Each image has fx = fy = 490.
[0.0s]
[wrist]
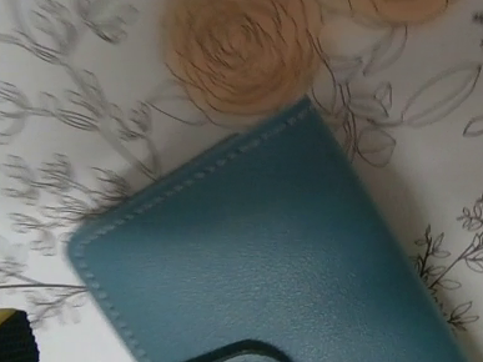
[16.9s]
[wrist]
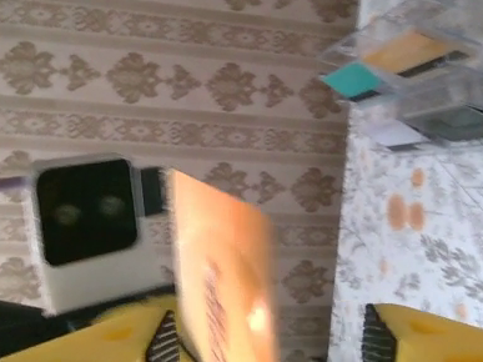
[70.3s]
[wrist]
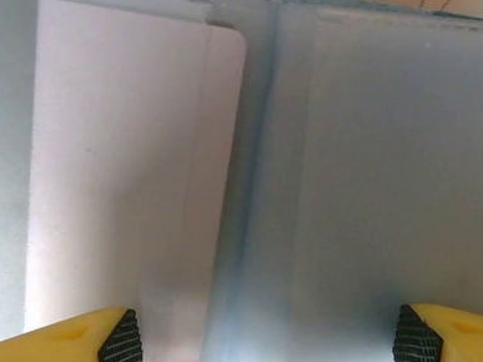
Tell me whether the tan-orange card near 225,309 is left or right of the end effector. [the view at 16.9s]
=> I'd say left.
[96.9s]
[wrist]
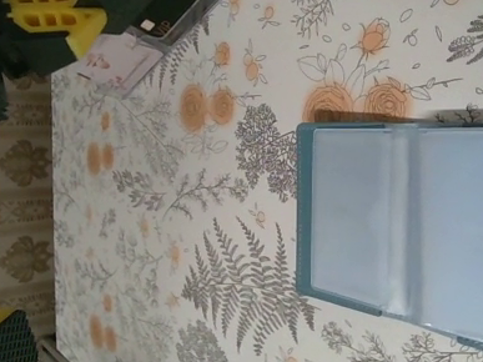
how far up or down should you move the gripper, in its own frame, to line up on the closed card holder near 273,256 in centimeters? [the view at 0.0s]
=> Shift 0.2 centimeters up to line up.
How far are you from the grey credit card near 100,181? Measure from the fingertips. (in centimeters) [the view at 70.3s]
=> Around 4.2 centimeters to the grey credit card near 100,181.
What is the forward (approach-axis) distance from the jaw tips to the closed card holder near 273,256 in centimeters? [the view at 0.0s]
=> 1.9 centimeters along the approach axis.
